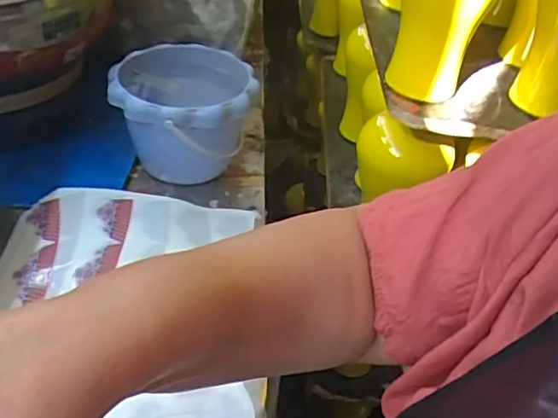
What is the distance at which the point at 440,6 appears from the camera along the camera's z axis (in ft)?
1.779

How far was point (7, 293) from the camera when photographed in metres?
0.523

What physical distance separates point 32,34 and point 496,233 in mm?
481

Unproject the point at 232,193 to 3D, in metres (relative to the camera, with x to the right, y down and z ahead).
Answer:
(-0.054, -0.018, 0.677)

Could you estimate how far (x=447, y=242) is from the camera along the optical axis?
290mm

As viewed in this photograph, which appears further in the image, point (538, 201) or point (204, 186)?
point (204, 186)

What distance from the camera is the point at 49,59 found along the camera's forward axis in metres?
0.587

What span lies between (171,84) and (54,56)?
0.161 m

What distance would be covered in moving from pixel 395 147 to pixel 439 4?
5.96 inches

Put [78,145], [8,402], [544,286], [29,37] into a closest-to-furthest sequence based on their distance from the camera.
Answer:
[8,402] → [544,286] → [29,37] → [78,145]

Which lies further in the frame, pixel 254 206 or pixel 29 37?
pixel 254 206

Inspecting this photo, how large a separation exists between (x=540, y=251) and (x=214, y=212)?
1.453ft

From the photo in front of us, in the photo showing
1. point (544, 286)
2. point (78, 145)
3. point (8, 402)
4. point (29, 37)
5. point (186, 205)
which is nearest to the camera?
point (8, 402)

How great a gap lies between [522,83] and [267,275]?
406 mm

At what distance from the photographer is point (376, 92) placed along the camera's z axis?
778 mm

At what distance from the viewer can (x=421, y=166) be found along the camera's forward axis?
63.9 cm

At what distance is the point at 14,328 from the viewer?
17.5 centimetres

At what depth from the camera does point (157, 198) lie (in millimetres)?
632

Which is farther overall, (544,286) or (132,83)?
(132,83)

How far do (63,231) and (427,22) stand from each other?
414mm

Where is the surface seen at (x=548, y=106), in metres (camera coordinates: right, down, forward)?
(0.255, -0.097, 0.551)

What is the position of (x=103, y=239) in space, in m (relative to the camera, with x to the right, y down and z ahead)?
(-0.176, 0.030, 0.583)

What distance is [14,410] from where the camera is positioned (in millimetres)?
160
